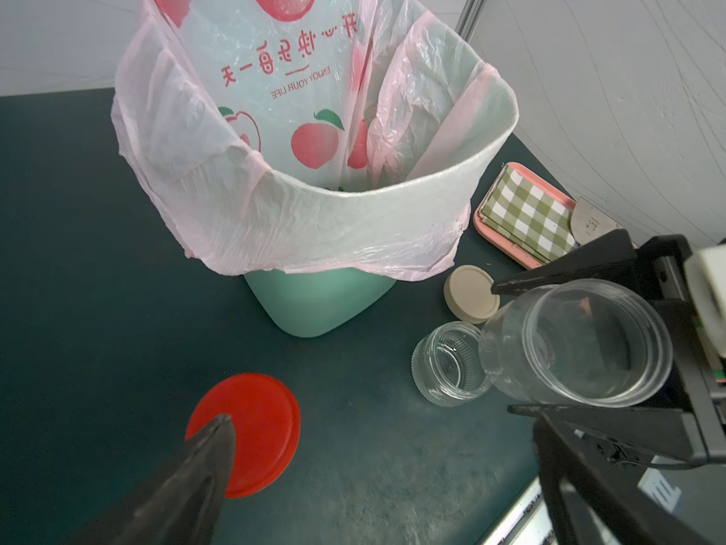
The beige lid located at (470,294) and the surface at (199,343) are 0.338m apart.
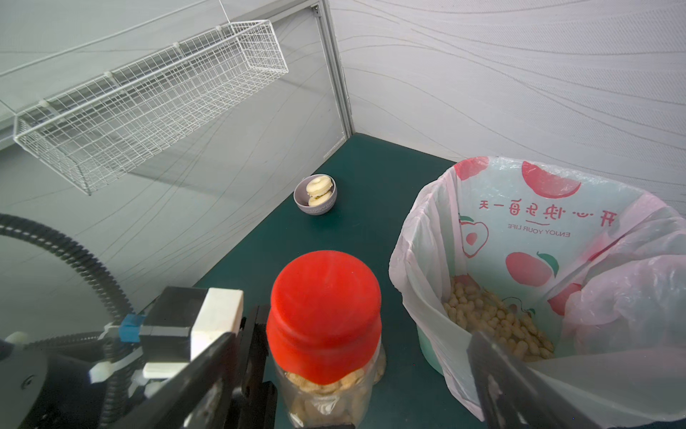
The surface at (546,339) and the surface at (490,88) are 0.467m apart.
